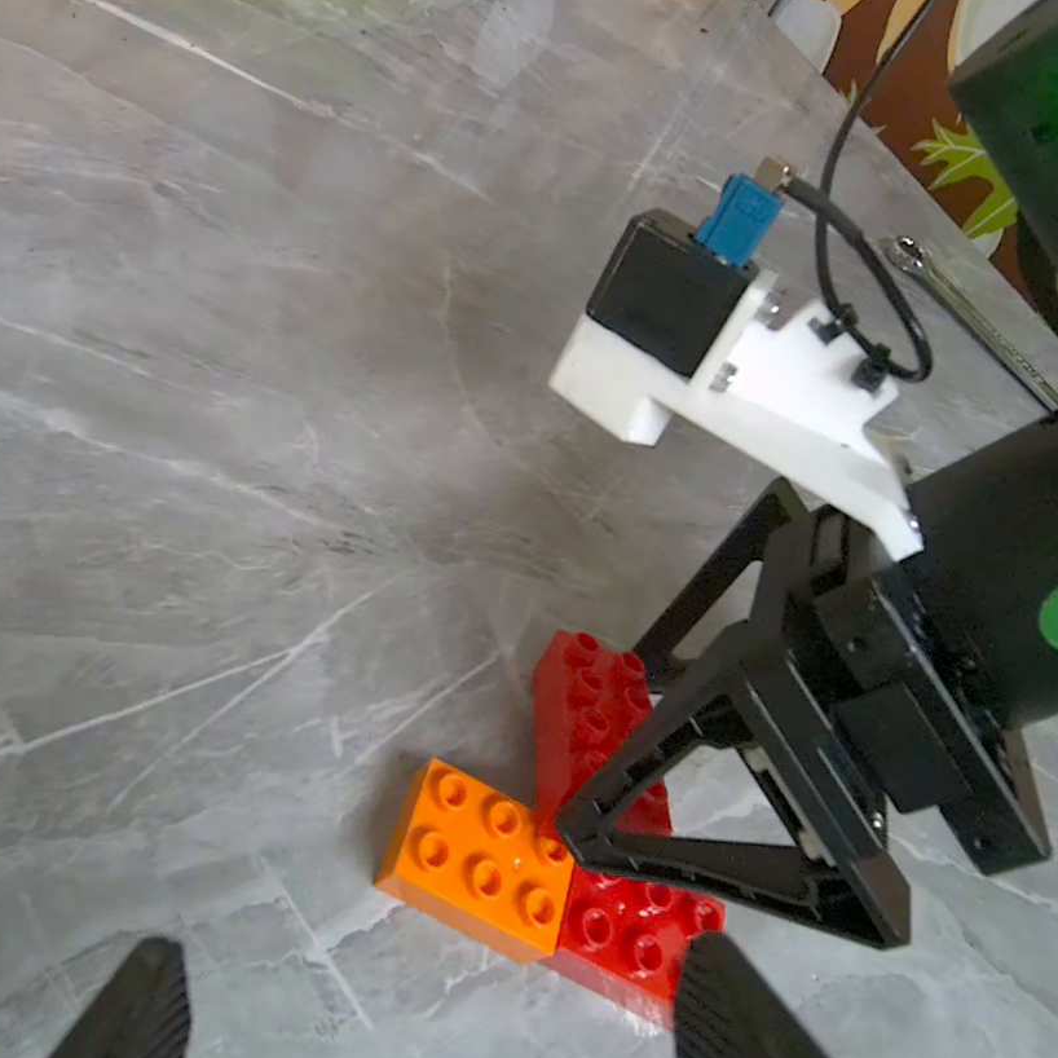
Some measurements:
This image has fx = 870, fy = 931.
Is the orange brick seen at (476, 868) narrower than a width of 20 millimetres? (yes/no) No.
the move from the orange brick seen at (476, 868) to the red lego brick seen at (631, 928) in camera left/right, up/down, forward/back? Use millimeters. 44 to the right, 20 down and 11 forward
